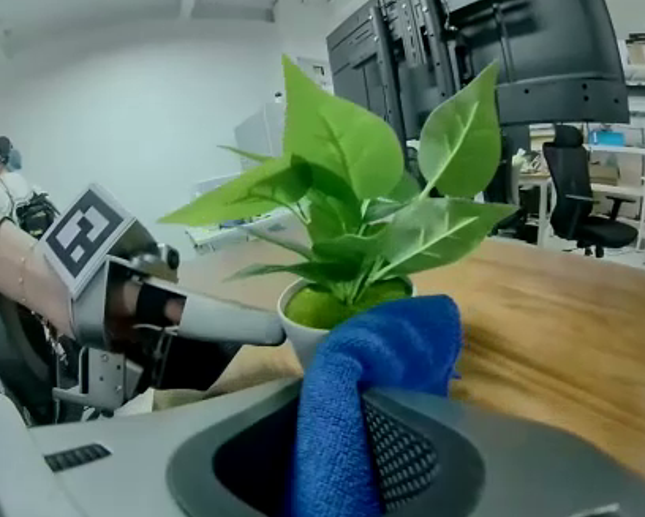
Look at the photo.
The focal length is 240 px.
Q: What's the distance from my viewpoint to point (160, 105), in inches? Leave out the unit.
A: 63.3
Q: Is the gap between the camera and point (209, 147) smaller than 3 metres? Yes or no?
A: yes
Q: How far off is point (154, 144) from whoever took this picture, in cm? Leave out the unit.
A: 165.2
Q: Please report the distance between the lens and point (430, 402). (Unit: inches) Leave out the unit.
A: 2.9
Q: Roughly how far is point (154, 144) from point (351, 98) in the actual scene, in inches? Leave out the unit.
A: 64.9
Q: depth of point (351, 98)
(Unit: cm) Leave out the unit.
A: 103.8
